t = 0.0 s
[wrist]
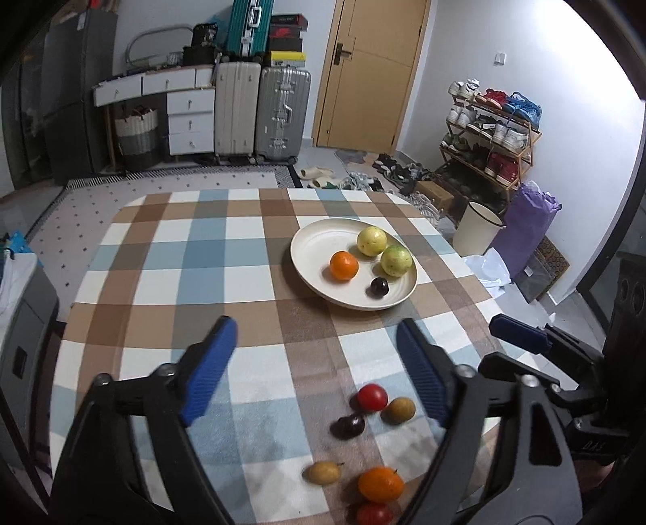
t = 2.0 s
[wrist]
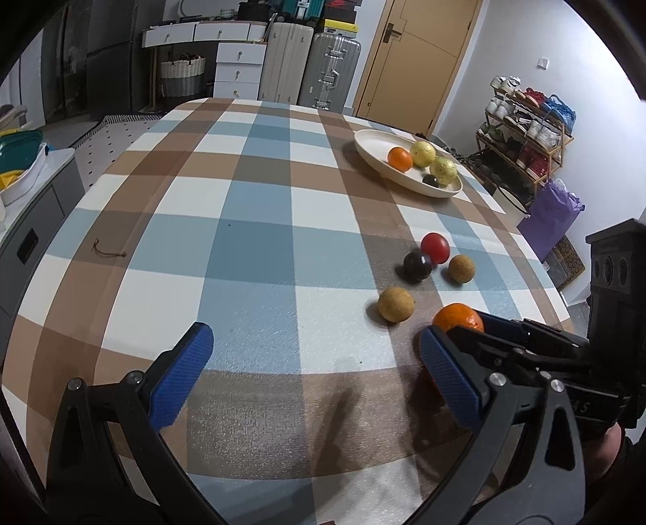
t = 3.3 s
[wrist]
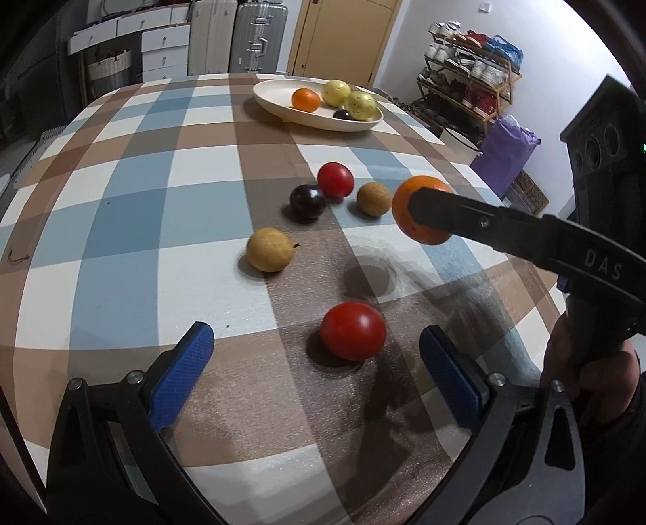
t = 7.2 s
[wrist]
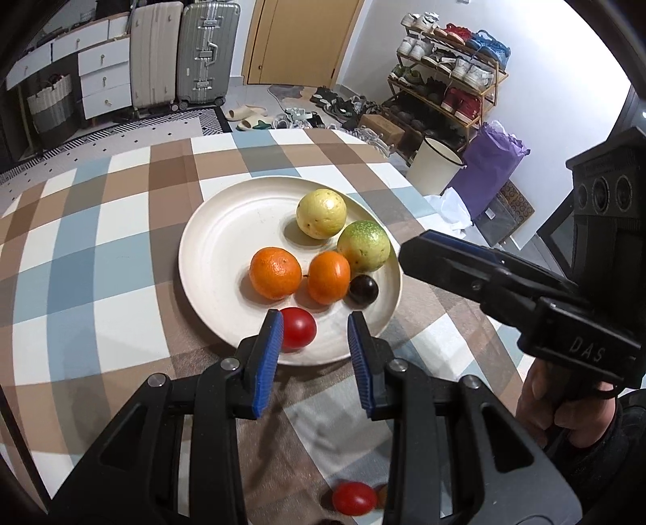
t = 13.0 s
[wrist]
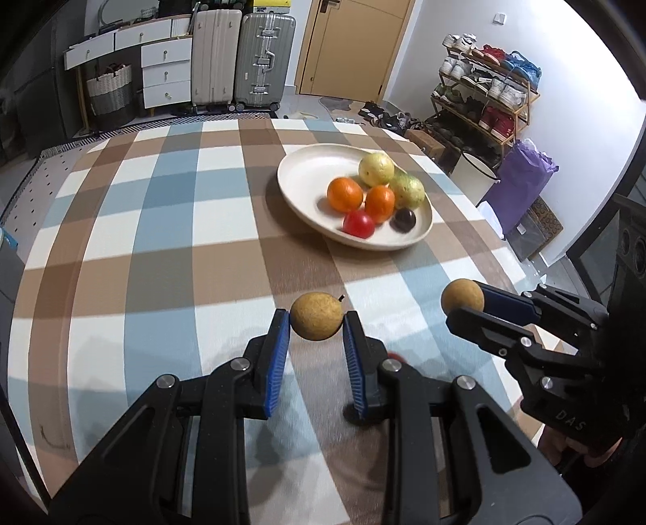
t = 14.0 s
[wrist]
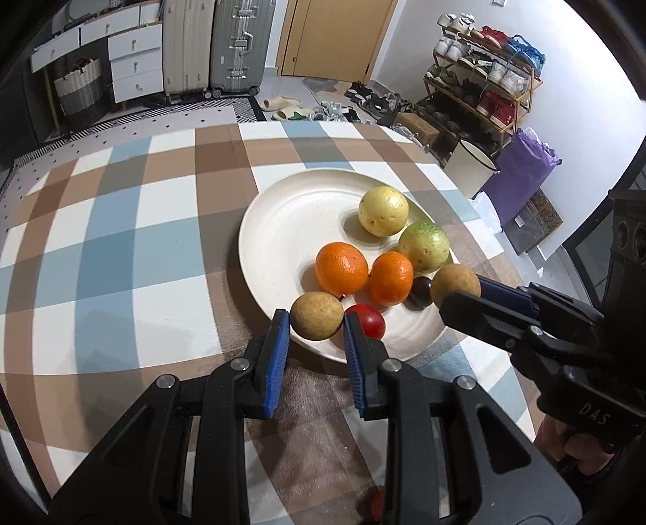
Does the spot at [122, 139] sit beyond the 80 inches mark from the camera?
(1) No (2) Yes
(1)
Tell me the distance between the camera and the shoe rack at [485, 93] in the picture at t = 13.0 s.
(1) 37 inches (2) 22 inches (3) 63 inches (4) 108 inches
(1)
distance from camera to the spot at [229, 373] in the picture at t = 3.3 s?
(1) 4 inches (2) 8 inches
(1)
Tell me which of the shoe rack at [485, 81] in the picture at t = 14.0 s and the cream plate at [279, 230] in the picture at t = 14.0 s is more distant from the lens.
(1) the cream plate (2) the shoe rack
(2)
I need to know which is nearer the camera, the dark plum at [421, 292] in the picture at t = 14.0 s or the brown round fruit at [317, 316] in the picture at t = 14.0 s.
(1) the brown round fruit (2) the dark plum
(1)
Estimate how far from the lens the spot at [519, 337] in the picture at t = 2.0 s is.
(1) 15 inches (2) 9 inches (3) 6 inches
(3)
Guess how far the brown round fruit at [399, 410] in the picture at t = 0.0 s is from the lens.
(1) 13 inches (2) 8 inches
(2)
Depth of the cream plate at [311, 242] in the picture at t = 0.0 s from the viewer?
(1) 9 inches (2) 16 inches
(2)
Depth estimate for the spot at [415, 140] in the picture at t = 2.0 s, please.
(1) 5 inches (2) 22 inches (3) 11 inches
(2)
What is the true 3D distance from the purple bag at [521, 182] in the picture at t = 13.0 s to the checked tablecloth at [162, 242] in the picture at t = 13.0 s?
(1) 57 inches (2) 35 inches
(1)
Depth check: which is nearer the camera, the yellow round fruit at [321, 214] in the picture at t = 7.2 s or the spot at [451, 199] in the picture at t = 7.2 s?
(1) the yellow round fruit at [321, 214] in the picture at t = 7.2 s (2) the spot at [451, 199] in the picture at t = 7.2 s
(1)
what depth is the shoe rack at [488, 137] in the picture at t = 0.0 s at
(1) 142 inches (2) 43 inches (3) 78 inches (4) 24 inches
(2)
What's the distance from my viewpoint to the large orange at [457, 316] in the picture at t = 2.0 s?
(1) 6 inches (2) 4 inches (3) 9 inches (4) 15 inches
(1)
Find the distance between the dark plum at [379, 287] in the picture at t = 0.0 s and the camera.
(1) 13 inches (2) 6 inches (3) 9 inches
(1)
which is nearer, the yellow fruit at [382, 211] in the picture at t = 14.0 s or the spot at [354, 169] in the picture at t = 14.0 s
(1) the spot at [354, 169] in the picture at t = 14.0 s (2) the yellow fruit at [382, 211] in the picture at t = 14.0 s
(2)
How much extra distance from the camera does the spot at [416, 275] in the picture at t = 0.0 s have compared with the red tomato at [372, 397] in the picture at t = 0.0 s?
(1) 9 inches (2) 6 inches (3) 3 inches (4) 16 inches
(2)
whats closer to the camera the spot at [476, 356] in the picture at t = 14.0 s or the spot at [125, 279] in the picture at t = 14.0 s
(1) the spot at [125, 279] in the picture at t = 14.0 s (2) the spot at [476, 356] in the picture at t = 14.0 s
(1)
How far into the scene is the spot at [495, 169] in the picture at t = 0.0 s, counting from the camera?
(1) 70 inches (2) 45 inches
(2)
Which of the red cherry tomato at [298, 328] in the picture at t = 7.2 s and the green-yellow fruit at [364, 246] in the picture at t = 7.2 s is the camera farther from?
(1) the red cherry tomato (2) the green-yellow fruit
(2)
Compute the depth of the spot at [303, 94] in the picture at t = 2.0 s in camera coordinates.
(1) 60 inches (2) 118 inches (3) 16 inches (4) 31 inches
(1)
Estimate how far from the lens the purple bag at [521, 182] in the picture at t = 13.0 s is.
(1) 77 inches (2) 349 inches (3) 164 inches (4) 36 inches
(4)
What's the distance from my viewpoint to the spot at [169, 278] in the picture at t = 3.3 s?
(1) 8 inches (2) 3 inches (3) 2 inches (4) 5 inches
(4)
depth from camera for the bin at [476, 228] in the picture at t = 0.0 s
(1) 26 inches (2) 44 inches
(2)
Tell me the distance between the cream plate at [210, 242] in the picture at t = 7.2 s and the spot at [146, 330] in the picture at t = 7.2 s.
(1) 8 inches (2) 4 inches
(2)
